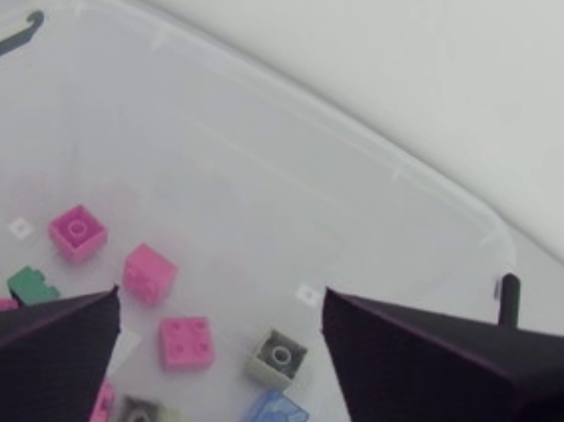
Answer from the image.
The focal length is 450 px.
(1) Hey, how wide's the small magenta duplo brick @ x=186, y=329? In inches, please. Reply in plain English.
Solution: The small magenta duplo brick @ x=186, y=329 has a width of 1.3 in.
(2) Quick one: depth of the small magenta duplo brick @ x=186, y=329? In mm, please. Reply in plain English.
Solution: The small magenta duplo brick @ x=186, y=329 has a depth from the camera of 287 mm.
